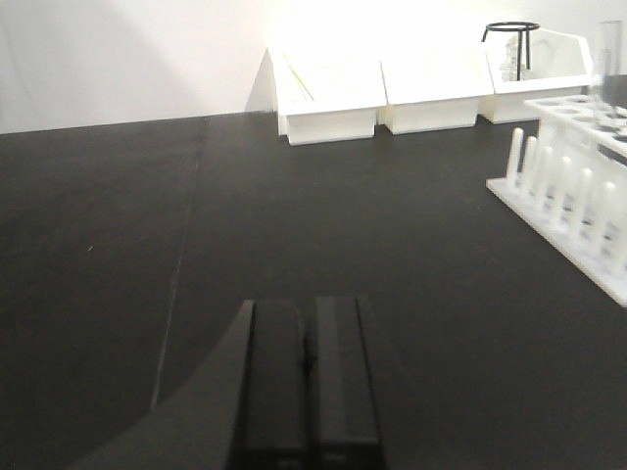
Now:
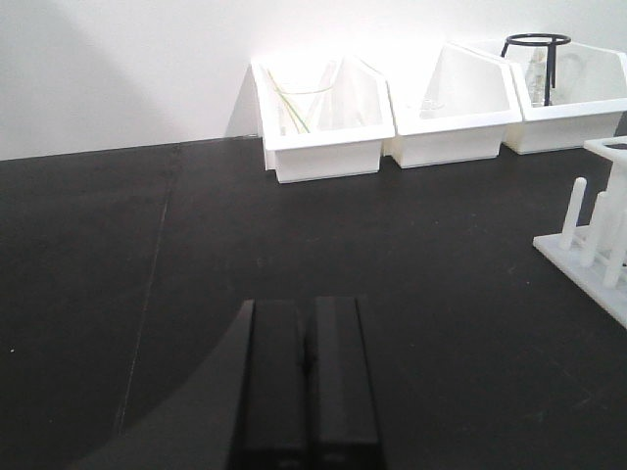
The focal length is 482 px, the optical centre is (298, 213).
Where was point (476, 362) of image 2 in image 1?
[429, 255]
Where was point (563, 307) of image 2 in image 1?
[501, 224]
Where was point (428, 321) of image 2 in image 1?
[398, 232]
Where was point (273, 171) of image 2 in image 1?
[285, 136]
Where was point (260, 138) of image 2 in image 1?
[274, 112]
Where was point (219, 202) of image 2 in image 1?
[241, 158]
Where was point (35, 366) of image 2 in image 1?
[110, 257]
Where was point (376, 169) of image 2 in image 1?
[371, 135]
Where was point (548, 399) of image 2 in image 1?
[475, 275]
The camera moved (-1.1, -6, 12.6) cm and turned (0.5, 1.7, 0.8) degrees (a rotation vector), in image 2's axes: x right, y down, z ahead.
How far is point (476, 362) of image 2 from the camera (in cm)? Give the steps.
In image 1: (429, 255)
Lens distortion: small
With the camera's turn undone = (429, 255) rotated by (-0.5, -1.7, -0.8) degrees = (414, 257)
Shift in y = 257 - 362 = -105 px
Pixels from centre = 257 - 213 = 44 px
Depth = (focal length * move down - pixels from centre * move ahead) / shift = (482 * (-6) - 44 * 12.6) / (-105) = (-2892 - 554.4) / (-105) = -3446.4 / (-105) = 32.8 cm
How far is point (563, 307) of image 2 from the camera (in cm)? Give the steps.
In image 1: (501, 224)
Lens distortion: small
With the camera's turn undone = (501, 224) rotated by (-0.5, -1.7, -0.8) degrees = (485, 225)
Shift in y = 225 - 307 = -82 px
Pixels from centre = 225 - 213 = 12 px
Depth = (focal length * move down - pixels from centre * move ahead) / shift = (482 * (-6) - 12 * 12.6) / (-82) = (-2892 - 151.2) / (-82) = -3043.2 / (-82) = 37.1 cm
